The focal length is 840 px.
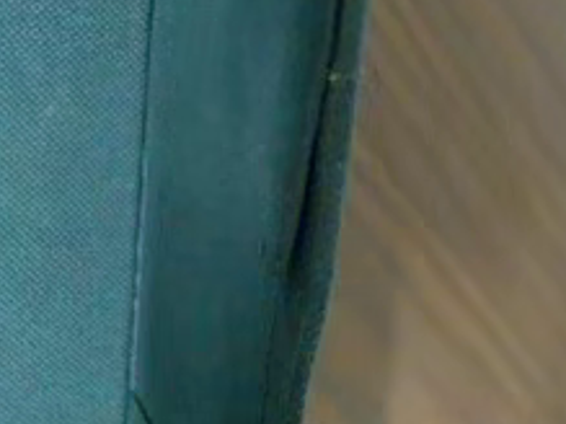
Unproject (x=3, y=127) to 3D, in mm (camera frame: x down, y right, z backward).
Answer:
(-14, -47, -140)

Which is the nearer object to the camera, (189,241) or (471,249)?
(189,241)

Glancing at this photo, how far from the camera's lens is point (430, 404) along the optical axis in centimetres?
19.2

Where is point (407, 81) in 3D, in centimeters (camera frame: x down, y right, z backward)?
(-2.7, 2.5, -17.2)

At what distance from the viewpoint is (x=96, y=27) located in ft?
0.467

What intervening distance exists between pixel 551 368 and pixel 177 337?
9.8 cm

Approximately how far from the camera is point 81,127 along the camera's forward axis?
14.5 cm

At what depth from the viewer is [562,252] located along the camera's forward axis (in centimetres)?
20.0

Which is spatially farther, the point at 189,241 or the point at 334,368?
the point at 334,368

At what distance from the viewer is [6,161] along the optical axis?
14.1 cm

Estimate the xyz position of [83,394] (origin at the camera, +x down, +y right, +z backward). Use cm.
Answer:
(3.4, -3.7, -15.5)

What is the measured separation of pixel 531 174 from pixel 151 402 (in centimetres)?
9.7

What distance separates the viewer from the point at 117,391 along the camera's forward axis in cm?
15.7

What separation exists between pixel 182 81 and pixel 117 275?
0.037 metres

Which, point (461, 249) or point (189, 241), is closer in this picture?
point (189, 241)

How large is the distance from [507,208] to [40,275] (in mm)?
103

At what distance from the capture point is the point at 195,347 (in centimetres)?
16.1

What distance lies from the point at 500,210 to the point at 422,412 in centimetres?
4.9

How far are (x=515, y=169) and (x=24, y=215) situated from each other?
10.7 cm

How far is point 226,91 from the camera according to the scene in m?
0.155

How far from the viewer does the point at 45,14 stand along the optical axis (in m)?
0.138
